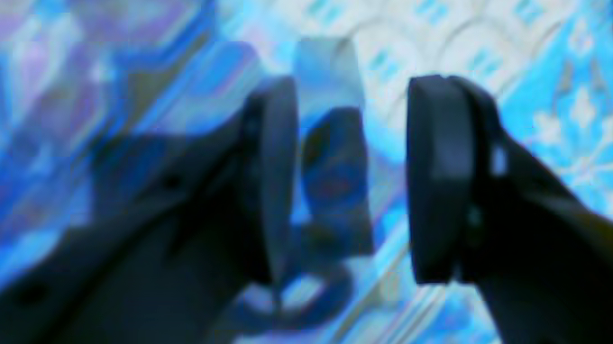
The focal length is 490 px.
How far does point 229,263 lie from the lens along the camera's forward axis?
100 millimetres

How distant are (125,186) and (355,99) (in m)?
0.075

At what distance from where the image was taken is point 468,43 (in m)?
0.162

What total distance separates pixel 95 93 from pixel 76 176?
0.025 metres

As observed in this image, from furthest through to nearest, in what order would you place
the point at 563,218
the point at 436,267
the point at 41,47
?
1. the point at 41,47
2. the point at 436,267
3. the point at 563,218

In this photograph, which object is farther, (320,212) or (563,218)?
(320,212)

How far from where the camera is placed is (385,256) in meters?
0.169

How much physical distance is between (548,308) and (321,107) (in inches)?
3.95

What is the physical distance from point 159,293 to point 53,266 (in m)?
0.015

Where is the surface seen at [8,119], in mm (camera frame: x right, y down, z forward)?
(-84, -15, 150)

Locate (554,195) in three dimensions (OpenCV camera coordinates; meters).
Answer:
(0.041, 0.004, 0.077)

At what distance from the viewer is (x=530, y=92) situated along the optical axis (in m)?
0.167

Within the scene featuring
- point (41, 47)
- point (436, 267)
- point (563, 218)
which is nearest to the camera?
point (563, 218)

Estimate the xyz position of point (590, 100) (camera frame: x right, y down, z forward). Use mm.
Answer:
(107, -27, 171)

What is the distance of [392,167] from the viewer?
0.539 feet

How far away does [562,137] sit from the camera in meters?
0.172

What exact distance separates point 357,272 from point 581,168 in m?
0.094

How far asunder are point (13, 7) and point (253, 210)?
4.11 inches

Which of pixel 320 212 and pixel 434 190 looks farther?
pixel 320 212

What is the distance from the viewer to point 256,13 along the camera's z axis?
0.501 ft

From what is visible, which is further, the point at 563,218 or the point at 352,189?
the point at 352,189

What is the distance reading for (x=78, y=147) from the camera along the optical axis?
153mm

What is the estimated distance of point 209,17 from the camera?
0.151 meters
